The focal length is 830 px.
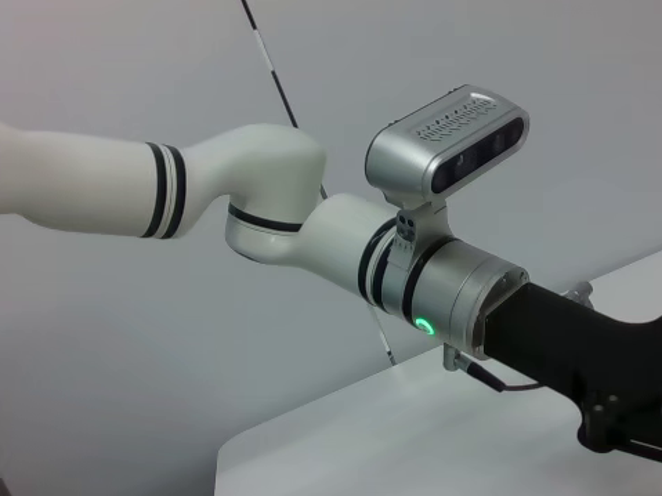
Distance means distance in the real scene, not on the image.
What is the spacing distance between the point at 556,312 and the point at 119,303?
0.499 m

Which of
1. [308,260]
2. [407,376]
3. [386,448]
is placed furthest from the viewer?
[407,376]

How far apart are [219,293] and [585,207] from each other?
38.7cm

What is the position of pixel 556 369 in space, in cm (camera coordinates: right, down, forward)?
(11.9, 6.4, 43.6)

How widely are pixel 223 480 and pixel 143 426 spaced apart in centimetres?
14.2

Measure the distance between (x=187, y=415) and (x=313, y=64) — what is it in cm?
37.0

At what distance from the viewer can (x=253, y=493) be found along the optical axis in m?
0.683

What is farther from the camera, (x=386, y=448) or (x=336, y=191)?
(x=336, y=191)

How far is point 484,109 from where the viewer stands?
0.449m

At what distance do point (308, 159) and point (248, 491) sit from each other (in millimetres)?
308

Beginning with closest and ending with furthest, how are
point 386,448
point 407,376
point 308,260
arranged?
point 308,260
point 386,448
point 407,376

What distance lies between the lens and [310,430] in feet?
2.530

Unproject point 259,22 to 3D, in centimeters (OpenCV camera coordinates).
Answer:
(-6.7, -21.3, 80.8)

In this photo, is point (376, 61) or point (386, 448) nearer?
point (386, 448)

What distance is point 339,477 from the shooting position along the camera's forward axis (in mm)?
648

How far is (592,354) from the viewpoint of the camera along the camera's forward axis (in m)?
0.428

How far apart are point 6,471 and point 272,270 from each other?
0.323 m

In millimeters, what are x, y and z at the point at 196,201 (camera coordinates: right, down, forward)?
(-80, -28, 507)

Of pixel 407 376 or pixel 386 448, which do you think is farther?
pixel 407 376

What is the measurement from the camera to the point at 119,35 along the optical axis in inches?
30.92

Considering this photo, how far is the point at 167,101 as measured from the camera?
2.626 feet

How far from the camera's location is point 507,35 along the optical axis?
831mm

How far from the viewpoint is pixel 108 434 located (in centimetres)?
84.1
